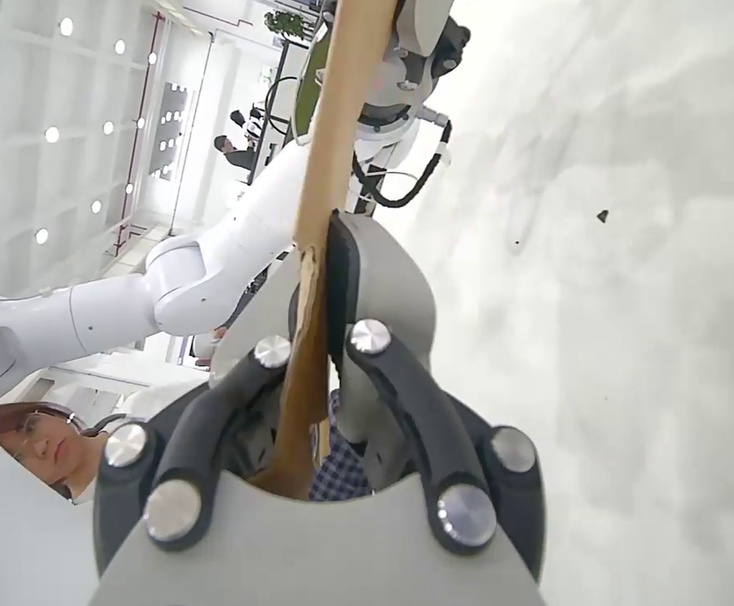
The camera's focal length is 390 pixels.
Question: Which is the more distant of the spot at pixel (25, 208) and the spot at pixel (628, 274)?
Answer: the spot at pixel (25, 208)

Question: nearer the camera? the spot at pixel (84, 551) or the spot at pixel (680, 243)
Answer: the spot at pixel (680, 243)

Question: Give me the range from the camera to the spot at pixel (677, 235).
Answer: roughly 20.0 centimetres

